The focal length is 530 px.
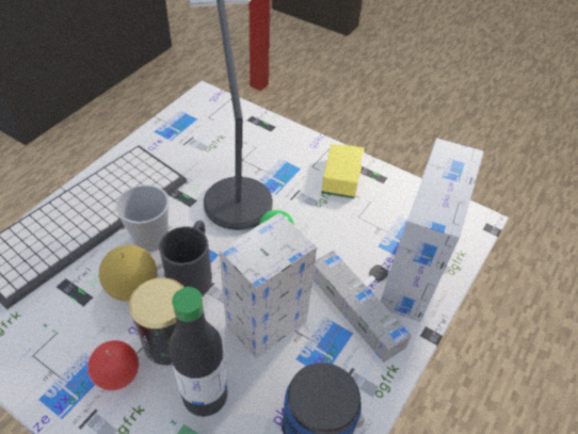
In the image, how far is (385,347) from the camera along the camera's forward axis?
71.0cm

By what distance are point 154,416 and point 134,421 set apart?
0.03 m

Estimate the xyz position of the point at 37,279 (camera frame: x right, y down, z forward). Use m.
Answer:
(-0.376, 0.094, 0.780)

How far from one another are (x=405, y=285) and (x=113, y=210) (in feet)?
1.58

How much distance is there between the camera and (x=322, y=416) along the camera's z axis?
21.51 inches

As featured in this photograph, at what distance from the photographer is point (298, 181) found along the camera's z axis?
0.96 meters

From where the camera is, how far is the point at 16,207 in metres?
1.85

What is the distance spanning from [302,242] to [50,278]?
1.357 feet

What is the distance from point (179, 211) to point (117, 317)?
0.22 m

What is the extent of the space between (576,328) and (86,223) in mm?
1459

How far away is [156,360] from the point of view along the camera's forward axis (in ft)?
2.31

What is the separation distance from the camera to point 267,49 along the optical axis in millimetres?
2236

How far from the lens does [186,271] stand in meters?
0.74

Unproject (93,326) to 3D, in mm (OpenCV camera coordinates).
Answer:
(-281, 157, 748)

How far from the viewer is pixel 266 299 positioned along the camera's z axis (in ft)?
2.07

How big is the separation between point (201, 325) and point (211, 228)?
35.6cm

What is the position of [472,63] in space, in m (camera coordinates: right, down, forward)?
(0.847, -0.707, 2.556)

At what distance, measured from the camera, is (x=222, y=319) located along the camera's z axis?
767 mm
